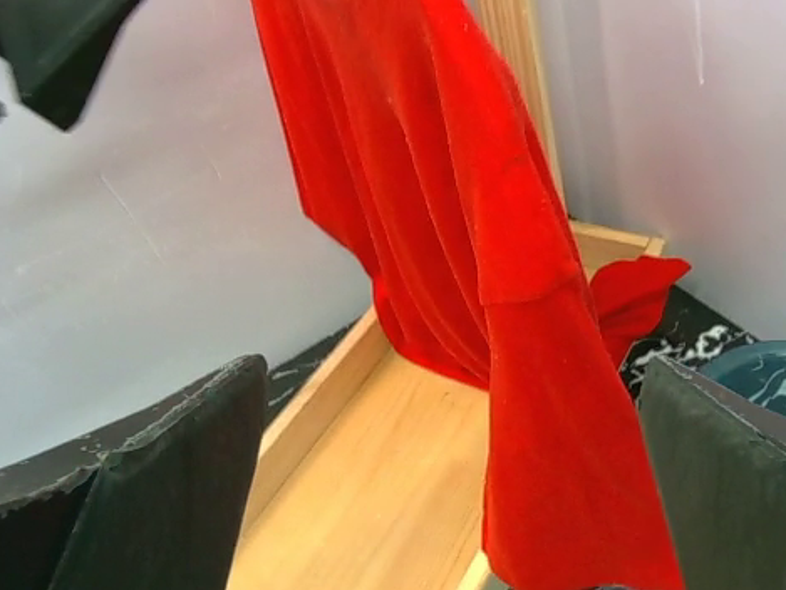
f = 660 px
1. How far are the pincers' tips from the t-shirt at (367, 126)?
About 22.6 cm.
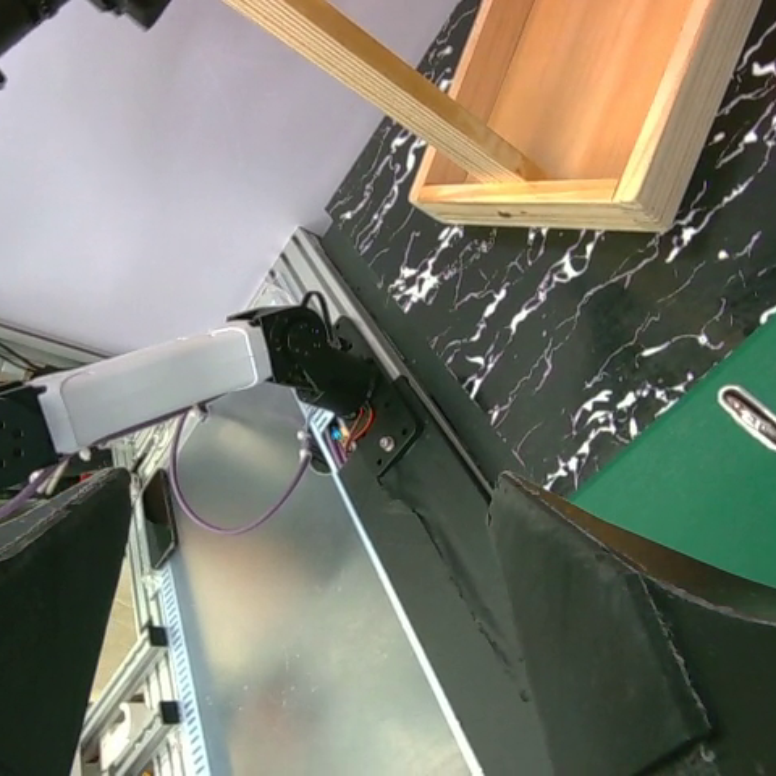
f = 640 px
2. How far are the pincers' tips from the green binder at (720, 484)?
About 26.9 cm.
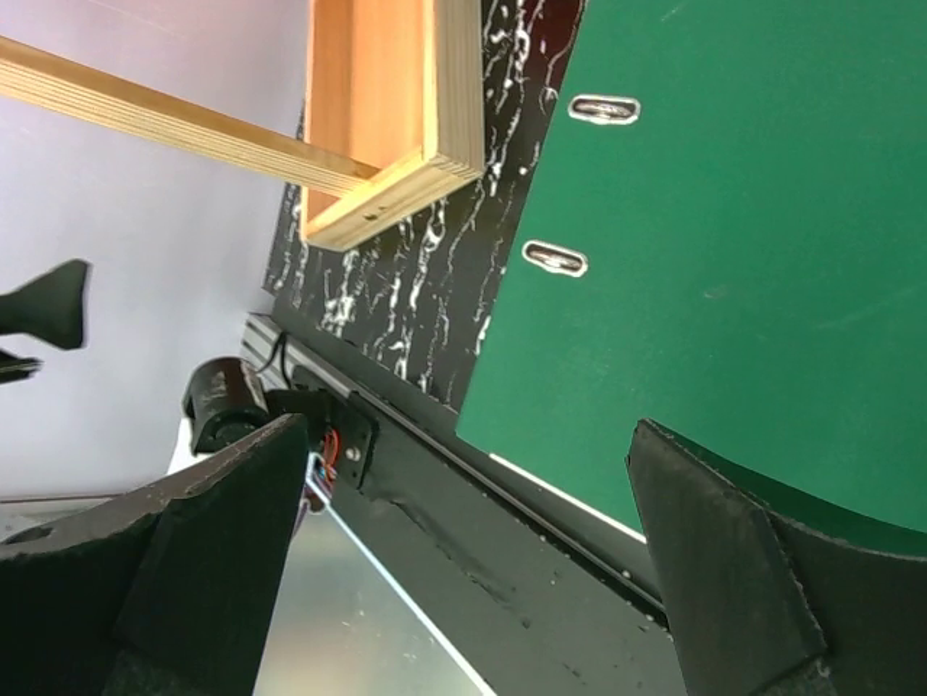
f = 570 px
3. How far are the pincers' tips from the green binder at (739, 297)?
About 16.4 cm.
